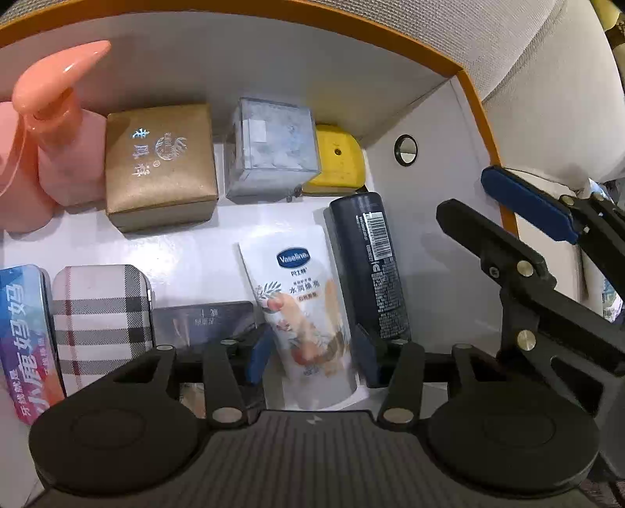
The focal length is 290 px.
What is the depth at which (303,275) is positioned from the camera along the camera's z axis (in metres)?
0.169

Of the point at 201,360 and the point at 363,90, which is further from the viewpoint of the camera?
the point at 363,90

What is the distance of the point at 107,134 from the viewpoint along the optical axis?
11.1 cm

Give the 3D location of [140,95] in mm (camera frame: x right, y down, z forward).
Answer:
(-88, -82, 112)

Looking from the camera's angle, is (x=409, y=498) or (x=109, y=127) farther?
(x=109, y=127)

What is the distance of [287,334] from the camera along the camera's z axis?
160mm

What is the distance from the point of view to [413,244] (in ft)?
0.610

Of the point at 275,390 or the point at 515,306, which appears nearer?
the point at 515,306

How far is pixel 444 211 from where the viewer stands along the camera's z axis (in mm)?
134

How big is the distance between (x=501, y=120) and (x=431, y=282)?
19.7 centimetres

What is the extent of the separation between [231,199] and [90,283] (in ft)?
0.311

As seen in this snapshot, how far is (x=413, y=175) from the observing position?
0.177 meters

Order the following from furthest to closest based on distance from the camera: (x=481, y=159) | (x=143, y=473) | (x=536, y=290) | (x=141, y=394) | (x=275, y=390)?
(x=275, y=390), (x=481, y=159), (x=536, y=290), (x=141, y=394), (x=143, y=473)

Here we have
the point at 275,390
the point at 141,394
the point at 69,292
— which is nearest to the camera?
the point at 141,394

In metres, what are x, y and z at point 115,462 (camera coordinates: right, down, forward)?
(-0.039, 0.039, 0.036)

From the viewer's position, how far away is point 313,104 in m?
0.158

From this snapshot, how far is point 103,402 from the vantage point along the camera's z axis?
0.173 ft

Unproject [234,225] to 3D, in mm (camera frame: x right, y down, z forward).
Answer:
(-48, -20, 168)

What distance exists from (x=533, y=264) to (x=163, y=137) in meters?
0.173

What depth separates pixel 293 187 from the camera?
0.172m

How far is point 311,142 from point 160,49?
0.097m

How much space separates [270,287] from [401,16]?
0.566 feet

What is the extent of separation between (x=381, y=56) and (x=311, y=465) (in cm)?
16.2
